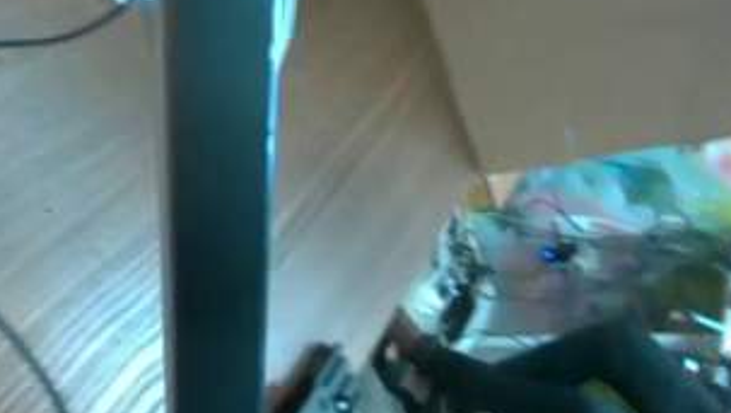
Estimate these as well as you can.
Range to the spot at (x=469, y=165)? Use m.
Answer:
approximately 0.945 metres
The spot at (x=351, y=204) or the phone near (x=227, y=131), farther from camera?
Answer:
the spot at (x=351, y=204)
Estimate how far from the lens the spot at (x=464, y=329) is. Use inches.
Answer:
approximately 103.4 inches
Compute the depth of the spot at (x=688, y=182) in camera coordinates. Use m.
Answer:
approximately 2.424 metres
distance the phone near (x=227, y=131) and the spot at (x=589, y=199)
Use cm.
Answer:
approximately 257.9 centimetres
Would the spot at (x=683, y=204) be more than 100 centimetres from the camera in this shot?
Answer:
yes
